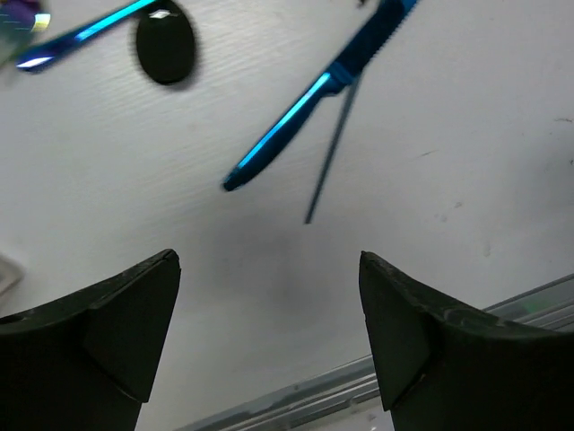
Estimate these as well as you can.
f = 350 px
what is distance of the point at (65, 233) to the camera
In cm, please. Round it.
I'd say 25 centimeters.

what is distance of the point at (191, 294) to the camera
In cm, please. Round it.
I'd say 27 centimeters.

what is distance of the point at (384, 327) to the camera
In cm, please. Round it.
I'd say 11 centimeters.

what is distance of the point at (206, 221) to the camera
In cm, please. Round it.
I'd say 26 centimeters.

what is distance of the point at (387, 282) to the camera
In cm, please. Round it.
I'd say 11 centimeters.

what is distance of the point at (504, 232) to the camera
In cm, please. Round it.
I'd say 30 centimeters.

